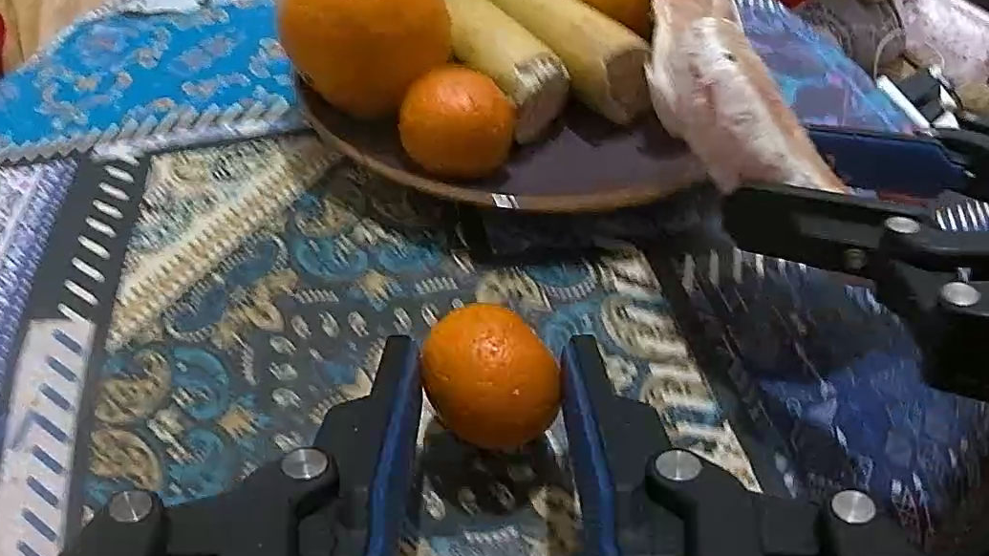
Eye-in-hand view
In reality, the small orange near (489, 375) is 3 centimetres wide.
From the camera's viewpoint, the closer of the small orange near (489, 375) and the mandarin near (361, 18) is the small orange.
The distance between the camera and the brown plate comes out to 21 centimetres.
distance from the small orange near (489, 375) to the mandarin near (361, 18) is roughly 12 centimetres
